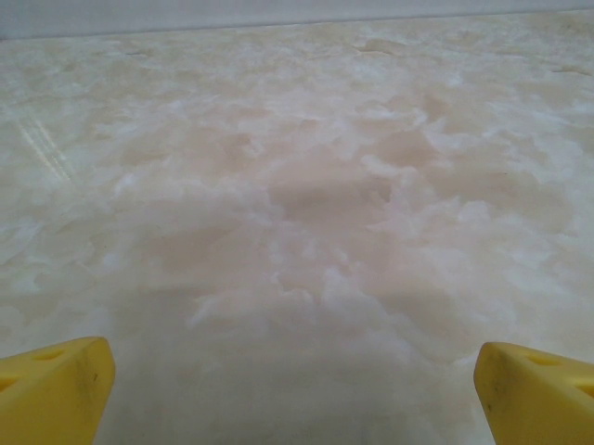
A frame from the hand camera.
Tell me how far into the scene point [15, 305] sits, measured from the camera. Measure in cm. 17.1
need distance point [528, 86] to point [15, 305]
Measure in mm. 366
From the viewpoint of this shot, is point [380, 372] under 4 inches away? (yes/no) No.
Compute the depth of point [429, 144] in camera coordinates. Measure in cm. 24.0
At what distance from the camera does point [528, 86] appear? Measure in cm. 28.2
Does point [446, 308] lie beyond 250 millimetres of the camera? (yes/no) No.
